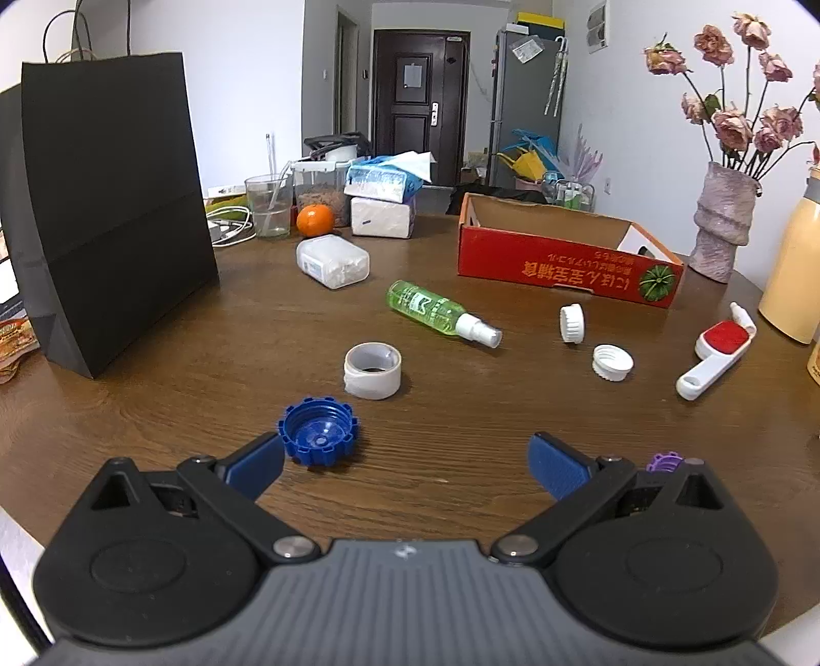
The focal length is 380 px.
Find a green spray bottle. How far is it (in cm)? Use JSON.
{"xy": [445, 315], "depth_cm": 37.2}
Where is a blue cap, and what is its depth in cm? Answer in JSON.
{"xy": [317, 429], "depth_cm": 26.8}
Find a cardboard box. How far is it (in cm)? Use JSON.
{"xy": [511, 241], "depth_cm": 46.7}
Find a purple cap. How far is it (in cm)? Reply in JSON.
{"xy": [664, 461], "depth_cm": 22.2}
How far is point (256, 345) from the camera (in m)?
0.360
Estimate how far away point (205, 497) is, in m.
0.072
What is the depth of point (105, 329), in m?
0.308
